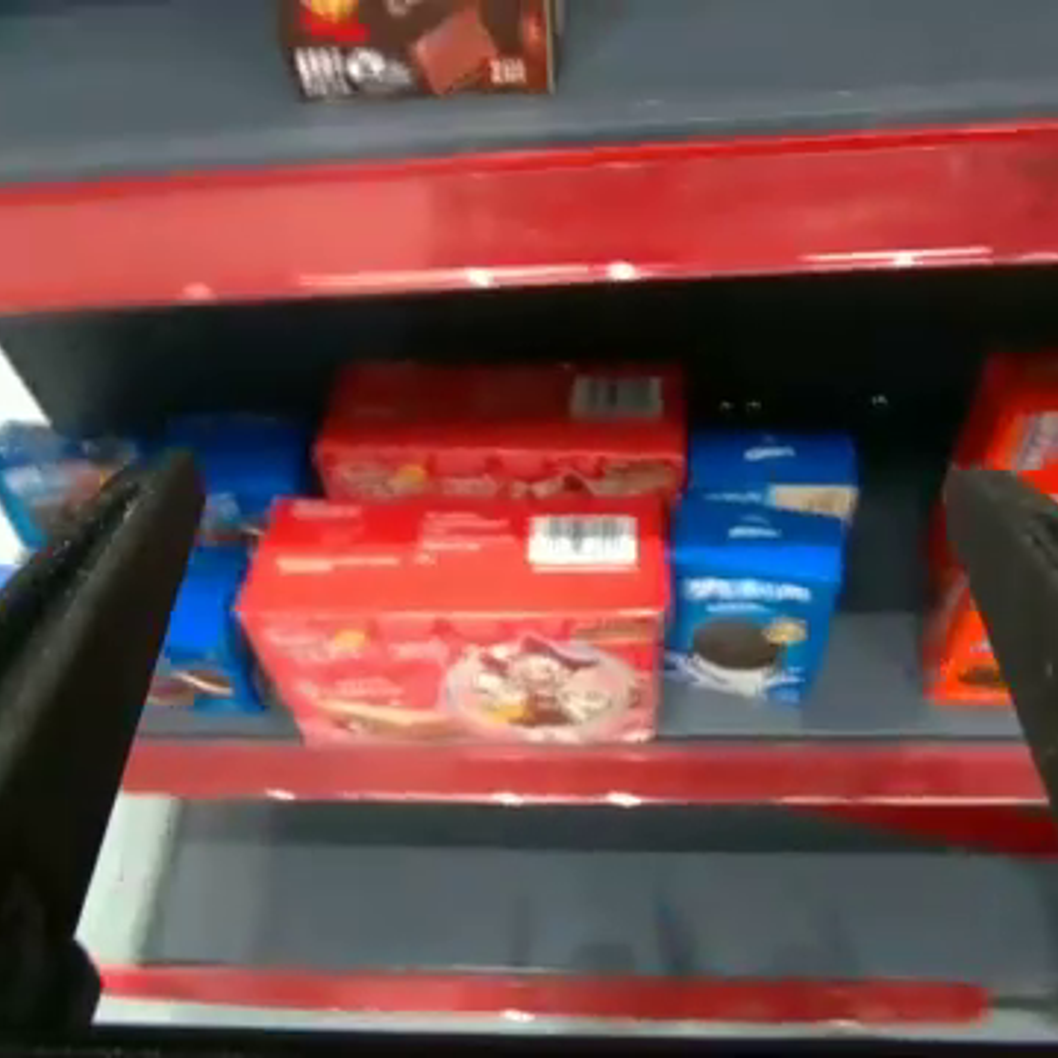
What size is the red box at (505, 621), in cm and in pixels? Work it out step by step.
True size ≈ 23.9 cm
Endpoints: (242, 621), (662, 621)
Apparent size = 662 - 242 = 420 px
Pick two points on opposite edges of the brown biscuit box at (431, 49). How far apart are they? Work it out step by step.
True size ≈ 9.1 cm
Endpoints: (286, 49), (553, 49)
Apparent size = 553 - 286 = 267 px
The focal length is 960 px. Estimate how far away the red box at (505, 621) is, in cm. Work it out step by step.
Distance = focal length × true size / apparent size = 960 × 23.9 / 420 = 54.6 cm
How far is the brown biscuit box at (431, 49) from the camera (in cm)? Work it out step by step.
Distance = focal length × true size / apparent size = 960 × 9.1 / 267 = 32.7 cm
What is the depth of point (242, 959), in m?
1.01
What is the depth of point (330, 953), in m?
1.01
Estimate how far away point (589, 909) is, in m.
1.01
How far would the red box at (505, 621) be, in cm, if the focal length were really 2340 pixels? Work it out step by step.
Distance = focal length × true size / apparent size = 2340 × 23.9 / 420 = 133.2 cm
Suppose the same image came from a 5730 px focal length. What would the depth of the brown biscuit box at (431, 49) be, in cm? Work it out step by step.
Distance = focal length × true size / apparent size = 5730 × 9.1 / 267 = 195.3 cm
